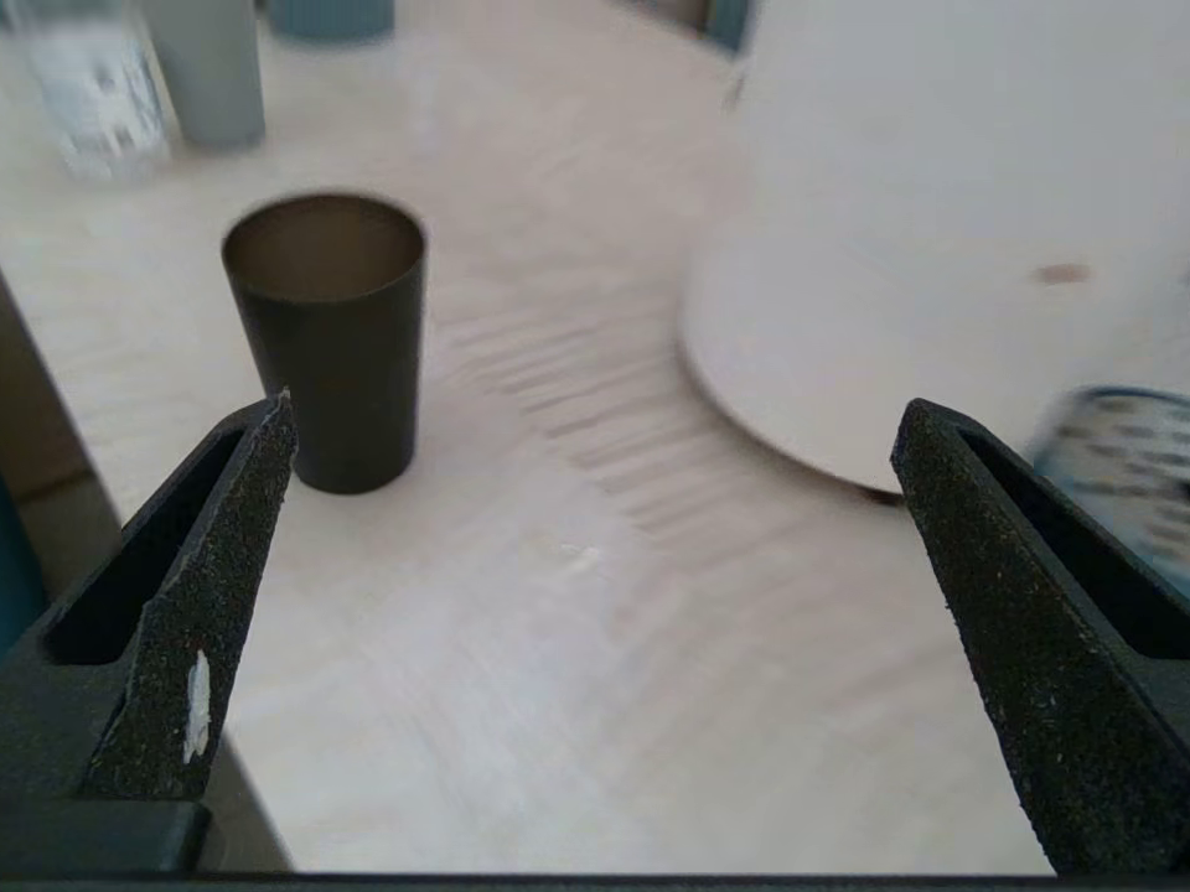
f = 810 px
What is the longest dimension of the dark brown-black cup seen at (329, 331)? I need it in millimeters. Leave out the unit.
128
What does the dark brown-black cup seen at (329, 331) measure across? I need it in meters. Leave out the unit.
0.069
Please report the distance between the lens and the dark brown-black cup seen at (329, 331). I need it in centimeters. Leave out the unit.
29.8
